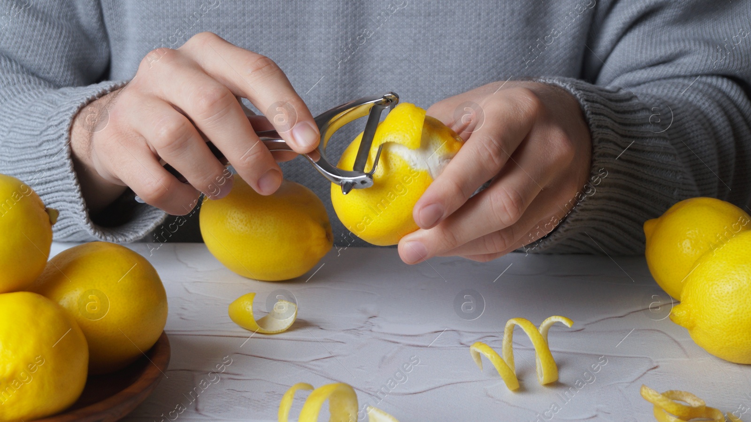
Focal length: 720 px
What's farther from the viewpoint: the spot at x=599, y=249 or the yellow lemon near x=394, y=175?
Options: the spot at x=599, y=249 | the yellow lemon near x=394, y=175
the spot at x=599, y=249
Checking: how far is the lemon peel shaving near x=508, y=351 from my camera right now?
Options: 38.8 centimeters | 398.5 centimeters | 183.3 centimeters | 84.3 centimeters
38.8 centimeters
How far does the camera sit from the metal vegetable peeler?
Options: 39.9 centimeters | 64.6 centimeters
39.9 centimeters
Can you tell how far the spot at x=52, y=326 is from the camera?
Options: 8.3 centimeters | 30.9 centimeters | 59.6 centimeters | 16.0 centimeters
30.9 centimeters
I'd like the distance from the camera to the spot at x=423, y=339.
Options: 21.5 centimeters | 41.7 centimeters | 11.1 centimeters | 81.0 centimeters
41.7 centimeters
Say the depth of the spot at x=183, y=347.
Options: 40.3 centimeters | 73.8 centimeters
40.3 centimeters
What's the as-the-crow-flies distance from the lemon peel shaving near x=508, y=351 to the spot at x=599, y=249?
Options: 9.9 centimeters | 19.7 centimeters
19.7 centimeters
